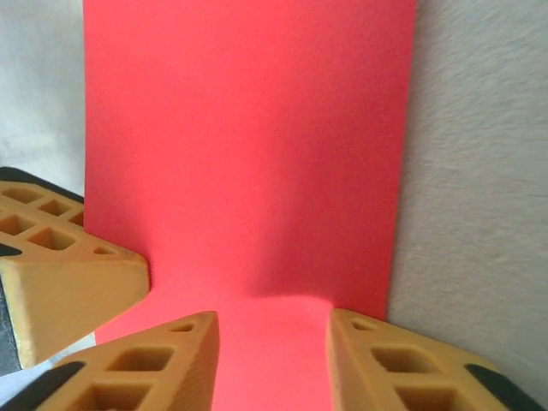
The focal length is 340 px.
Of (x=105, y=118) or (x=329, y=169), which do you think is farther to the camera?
(x=105, y=118)

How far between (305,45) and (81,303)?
95 millimetres

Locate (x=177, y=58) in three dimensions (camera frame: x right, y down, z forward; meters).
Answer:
(-0.026, -0.041, 0.094)

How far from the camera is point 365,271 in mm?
81

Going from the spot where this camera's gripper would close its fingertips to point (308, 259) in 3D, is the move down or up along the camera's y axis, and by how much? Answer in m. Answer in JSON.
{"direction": "up", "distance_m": 0.019}

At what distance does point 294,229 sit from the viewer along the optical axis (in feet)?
0.293

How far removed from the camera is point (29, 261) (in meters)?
0.089

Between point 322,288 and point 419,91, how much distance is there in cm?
5.4

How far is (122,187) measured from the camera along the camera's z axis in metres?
0.114

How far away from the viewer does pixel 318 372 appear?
0.315ft

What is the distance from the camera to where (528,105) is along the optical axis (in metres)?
0.051

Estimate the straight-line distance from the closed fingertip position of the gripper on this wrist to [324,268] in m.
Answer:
0.022

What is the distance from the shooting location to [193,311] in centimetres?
11.6

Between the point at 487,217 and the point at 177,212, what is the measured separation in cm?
8.4

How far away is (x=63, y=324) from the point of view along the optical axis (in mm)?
99

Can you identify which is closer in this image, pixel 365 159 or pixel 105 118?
pixel 365 159

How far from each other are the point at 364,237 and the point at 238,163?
3.9 centimetres

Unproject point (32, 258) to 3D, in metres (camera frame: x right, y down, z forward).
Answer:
(-0.065, 0.015, 0.091)

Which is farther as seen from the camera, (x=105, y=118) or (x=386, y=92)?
(x=105, y=118)

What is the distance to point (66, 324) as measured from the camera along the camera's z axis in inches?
3.91

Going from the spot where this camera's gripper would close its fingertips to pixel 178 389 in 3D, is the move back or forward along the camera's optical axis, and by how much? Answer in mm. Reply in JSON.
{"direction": "back", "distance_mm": 35}

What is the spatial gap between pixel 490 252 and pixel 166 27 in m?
0.096

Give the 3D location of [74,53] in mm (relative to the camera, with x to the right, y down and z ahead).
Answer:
(-87, -66, 147)

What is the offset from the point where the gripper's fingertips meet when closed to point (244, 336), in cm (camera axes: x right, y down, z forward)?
(-0.9, 0.8, 1.3)
